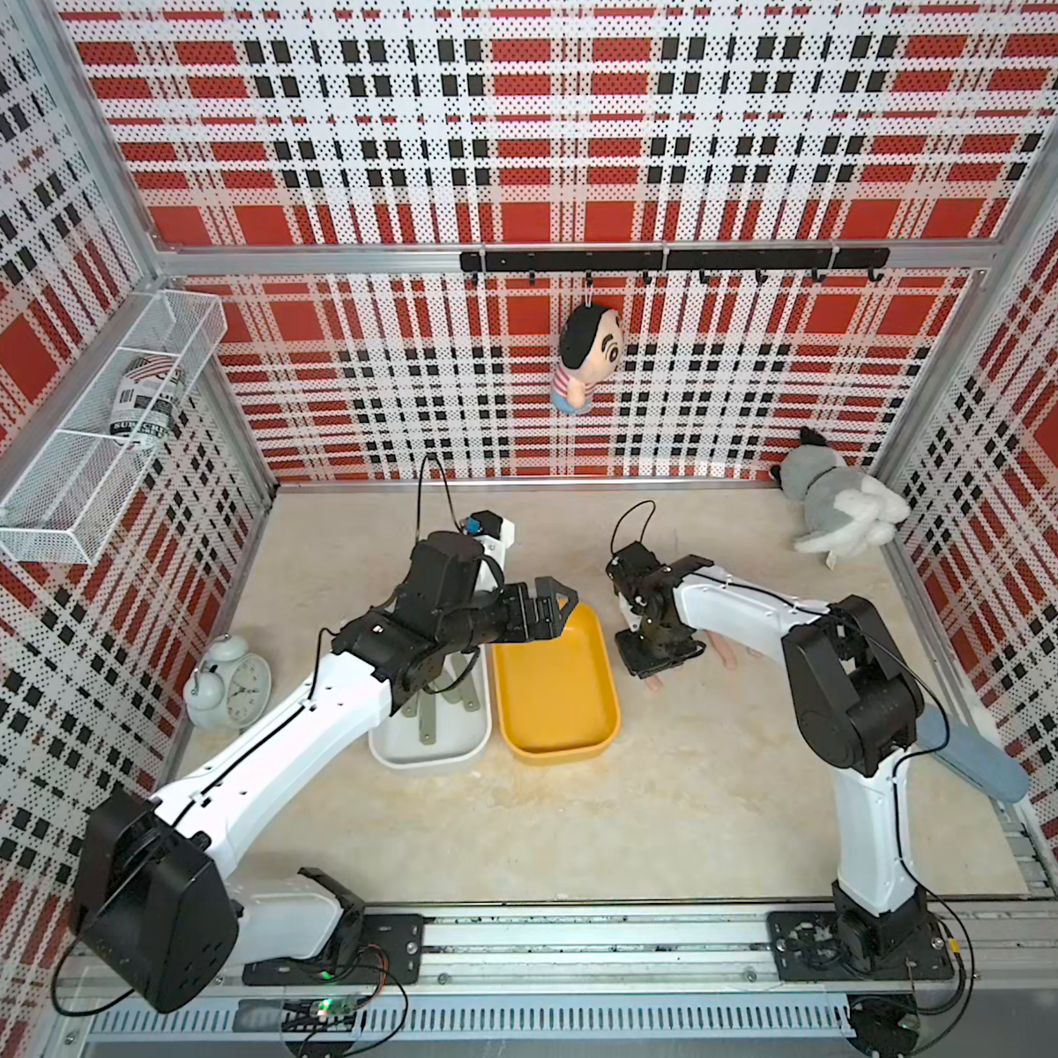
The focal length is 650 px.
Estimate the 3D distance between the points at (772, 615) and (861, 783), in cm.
16.1
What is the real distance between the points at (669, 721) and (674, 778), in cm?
8.4
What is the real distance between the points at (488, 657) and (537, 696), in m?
0.10
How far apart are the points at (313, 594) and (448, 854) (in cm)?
49.8
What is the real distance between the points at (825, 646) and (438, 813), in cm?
55.7
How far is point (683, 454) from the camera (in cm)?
126.3
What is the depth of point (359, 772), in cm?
89.9
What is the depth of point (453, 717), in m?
0.94
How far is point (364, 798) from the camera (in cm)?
86.6
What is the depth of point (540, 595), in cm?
70.4
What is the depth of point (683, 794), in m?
0.87
